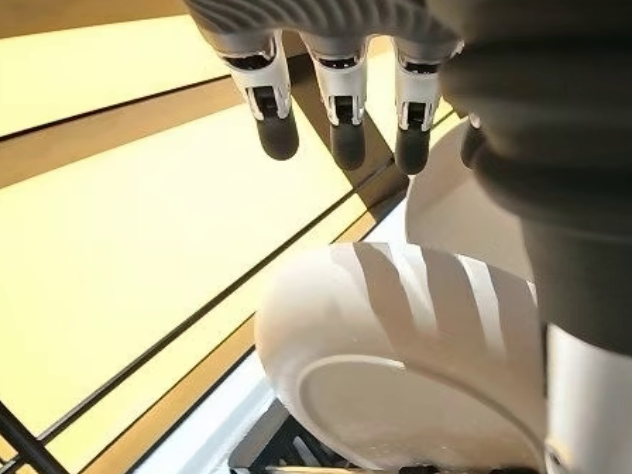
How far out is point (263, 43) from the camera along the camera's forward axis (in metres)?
0.119

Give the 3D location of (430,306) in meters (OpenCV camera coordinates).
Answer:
(0.046, 0.029, 0.175)

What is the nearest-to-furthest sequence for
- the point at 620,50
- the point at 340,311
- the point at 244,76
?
the point at 620,50, the point at 244,76, the point at 340,311

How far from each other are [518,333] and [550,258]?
12.1cm

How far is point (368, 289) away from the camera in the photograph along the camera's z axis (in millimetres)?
187

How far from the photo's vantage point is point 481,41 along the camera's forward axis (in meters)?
0.054

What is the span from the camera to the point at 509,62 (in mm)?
52

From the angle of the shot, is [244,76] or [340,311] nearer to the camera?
[244,76]

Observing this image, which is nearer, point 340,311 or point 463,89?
point 463,89

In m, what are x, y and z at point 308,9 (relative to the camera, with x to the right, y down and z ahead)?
(-0.001, -0.042, 0.085)

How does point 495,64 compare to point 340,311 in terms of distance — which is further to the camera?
point 340,311

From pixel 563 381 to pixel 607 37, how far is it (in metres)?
0.052

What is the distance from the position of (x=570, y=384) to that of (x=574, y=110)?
0.044 m

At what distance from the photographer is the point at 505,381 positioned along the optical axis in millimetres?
168

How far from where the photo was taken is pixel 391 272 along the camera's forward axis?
0.606 feet

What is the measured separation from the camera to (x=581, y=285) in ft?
0.187

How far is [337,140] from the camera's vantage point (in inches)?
7.04

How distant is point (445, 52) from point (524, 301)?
0.098 metres

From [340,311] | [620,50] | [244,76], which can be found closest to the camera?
[620,50]

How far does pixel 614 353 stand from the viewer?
59mm

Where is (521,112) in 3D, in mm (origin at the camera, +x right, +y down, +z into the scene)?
(25, -15, 53)
